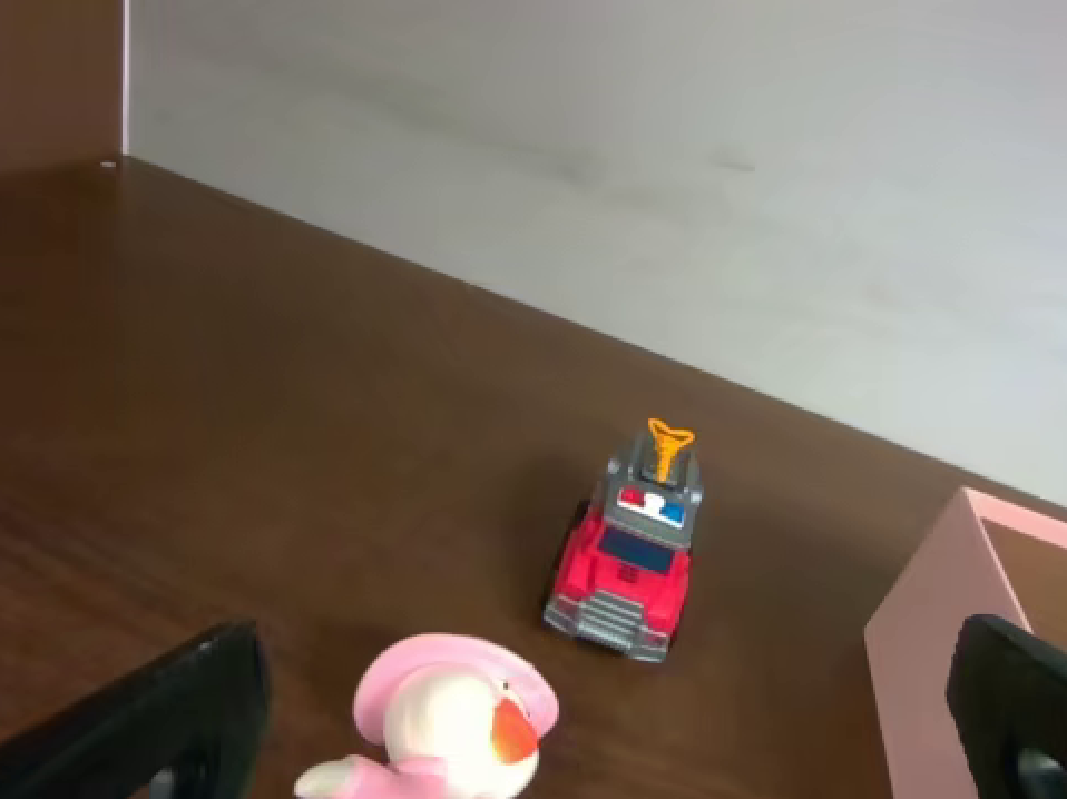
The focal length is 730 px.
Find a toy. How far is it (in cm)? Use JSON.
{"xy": [615, 599], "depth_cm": 30.8}
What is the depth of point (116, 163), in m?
0.633
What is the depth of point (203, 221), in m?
0.586
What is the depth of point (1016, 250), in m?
0.547
